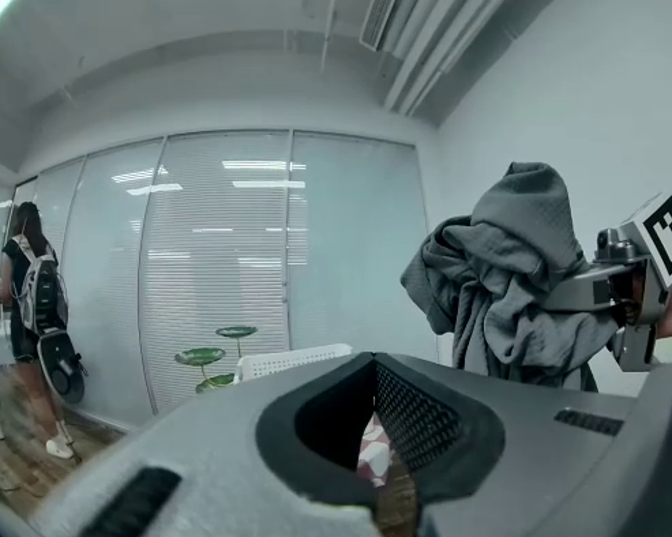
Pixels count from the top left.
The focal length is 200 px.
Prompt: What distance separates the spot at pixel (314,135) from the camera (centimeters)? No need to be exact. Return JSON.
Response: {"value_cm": 145}

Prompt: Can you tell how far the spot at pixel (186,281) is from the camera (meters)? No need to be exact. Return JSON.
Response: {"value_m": 1.26}

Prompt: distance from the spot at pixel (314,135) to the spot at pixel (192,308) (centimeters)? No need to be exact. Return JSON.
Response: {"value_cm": 152}

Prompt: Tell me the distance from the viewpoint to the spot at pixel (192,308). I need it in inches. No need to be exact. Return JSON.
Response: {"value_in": 49}

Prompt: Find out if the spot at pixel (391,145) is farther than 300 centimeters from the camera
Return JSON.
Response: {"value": false}

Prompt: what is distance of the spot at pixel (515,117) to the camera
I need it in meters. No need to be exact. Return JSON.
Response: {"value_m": 0.80}

